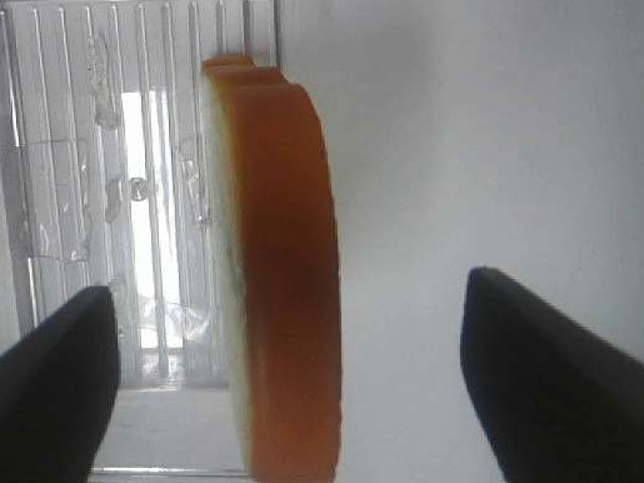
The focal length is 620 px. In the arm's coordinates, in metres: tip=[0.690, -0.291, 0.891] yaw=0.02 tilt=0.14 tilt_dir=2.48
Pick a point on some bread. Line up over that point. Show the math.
Bread: pixel (273, 223)
Going straight down, the gripper lands at: (279, 317)
Offset right in the picture: about -0.002 m
Offset up in the picture: about 0.018 m
Picture right, in the arm's axes = (cos(yaw), sin(yaw)) = (cos(0.02), sin(0.02)) = (1.000, 0.020)
Picture up, in the arm's axes = (-sin(yaw), cos(yaw)) = (-0.020, 1.000)
Move = offset right * picture right + offset up * picture up = -0.002 * (1.000, 0.020) + 0.018 * (-0.020, 1.000) = (-0.002, 0.018) m
New position = tip + move = (0.690, -0.291) + (-0.002, 0.018) = (0.688, -0.273) m
Distance to move = sqrt((-0.002)^2 + 0.018^2) = 0.018 m
Lined up before moving (within 0.02 m)? 0.018 < 0.02, so yes
